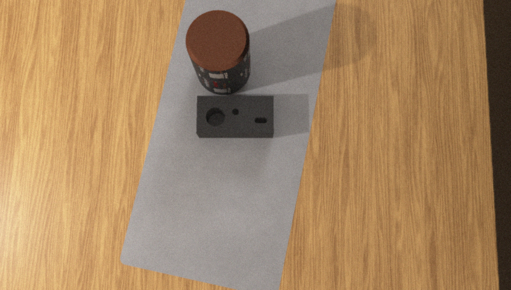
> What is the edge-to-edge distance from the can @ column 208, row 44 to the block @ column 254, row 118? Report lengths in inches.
0.3
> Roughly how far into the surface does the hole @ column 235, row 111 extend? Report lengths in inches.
0.3
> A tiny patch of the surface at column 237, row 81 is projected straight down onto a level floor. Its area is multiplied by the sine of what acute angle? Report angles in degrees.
0
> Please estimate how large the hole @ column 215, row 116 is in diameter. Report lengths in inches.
1.0
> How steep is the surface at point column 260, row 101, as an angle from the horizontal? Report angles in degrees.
0
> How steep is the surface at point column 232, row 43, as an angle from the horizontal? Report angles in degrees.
0
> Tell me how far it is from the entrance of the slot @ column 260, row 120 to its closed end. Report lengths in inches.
0.5
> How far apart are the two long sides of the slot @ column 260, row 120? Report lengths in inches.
0.3
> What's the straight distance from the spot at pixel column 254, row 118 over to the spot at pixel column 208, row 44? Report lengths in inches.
4.5
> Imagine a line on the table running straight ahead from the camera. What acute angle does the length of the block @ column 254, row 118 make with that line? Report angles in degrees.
90
